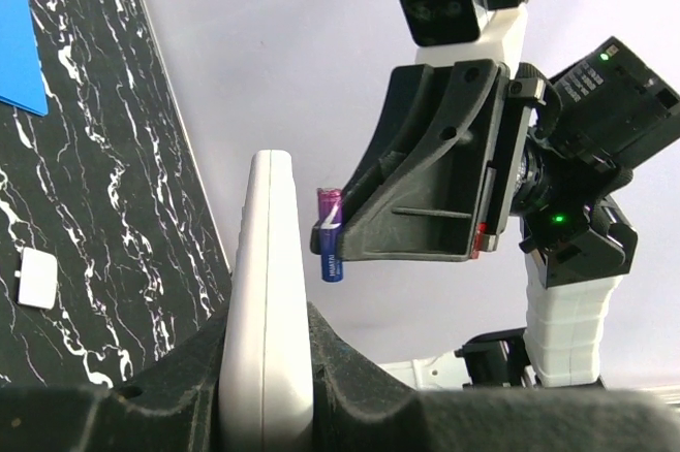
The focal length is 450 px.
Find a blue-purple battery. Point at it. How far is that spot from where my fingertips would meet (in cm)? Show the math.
Where the fingertips would meet: at (269, 305), depth ~ 14.9 cm
Blue-purple battery: at (328, 195), depth ~ 19.7 cm
Forward = object depth - fingertip depth = 19.7 - 14.9 = 4.8 cm
Right of the fingertips ~ 2.5 cm
Down from the fingertips ~ -4.3 cm
Straight-line distance = sqrt(forward**2 + right**2 + down**2) = sqrt(4.8**2 + 2.5**2 + (-4.3)**2) = 6.9 cm
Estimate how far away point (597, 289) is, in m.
0.35
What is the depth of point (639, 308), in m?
0.73
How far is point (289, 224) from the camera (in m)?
0.12
